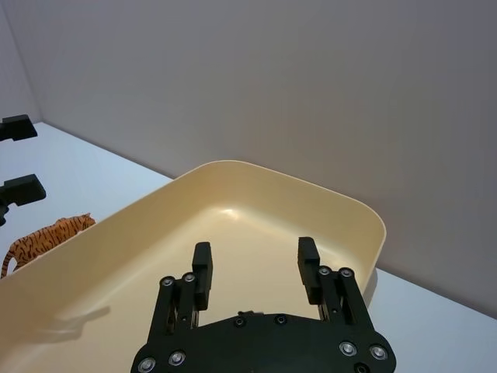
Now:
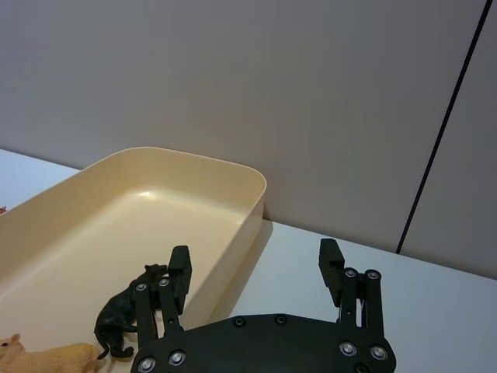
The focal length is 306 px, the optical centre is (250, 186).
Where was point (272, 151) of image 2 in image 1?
[395, 187]
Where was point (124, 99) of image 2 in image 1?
[219, 106]
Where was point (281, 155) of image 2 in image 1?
[406, 194]
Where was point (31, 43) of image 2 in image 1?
[131, 38]
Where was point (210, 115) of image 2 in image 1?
[321, 135]
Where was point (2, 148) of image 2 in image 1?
[88, 140]
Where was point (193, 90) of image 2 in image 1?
[305, 104]
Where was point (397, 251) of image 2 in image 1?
out of view
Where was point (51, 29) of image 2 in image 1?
[153, 24]
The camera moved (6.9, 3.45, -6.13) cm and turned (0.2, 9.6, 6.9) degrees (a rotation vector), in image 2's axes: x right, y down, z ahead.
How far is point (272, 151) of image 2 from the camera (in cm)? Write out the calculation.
Same point in image 1: (395, 187)
Lens distortion: small
Without the rotation = (395, 187) rotated by (-0.2, -9.6, -6.9) degrees = (336, 175)
Shift in x = 336 - 272 = 64 px
Pixels from centre = 336 - 250 = 86 px
Depth = (focal length * move right - pixels from centre * move ahead) / shift = (306 * 6.9 - 86 * (-6.13)) / 64 = (2111.4 - (-527.18)) / 64 = 2638.58 / 64 = 41.2 cm
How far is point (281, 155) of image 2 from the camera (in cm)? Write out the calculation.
Same point in image 1: (406, 194)
Lens distortion: small
Without the rotation = (406, 194) rotated by (-0.2, -9.6, -6.9) degrees = (346, 180)
Shift in x = 346 - 281 = 65 px
Pixels from centre = 346 - 250 = 96 px
Depth = (focal length * move right - pixels from centre * move ahead) / shift = (306 * 6.9 - 96 * (-6.13)) / 65 = (2111.4 - (-588.48)) / 65 = 2699.88 / 65 = 41.5 cm
